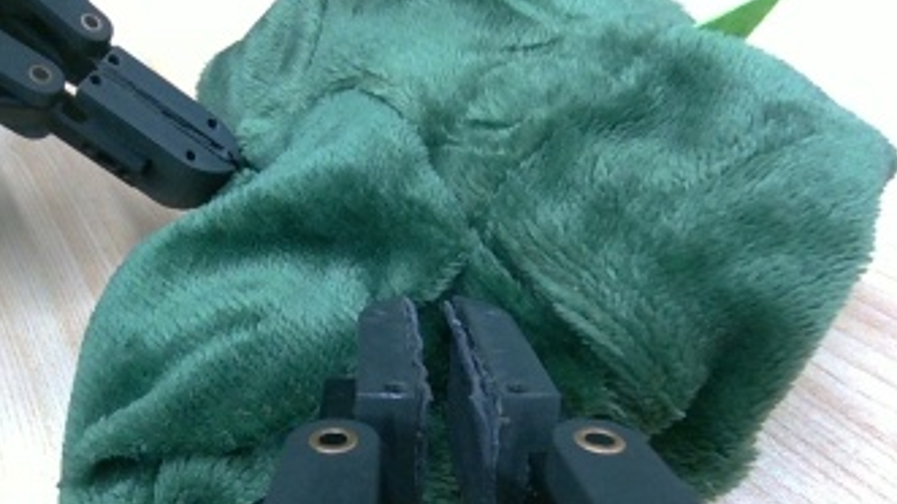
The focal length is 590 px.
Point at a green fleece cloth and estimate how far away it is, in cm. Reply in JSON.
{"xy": [529, 150], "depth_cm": 11.3}
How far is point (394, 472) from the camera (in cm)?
7.4
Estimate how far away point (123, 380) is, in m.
0.110
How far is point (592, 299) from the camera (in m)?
0.104
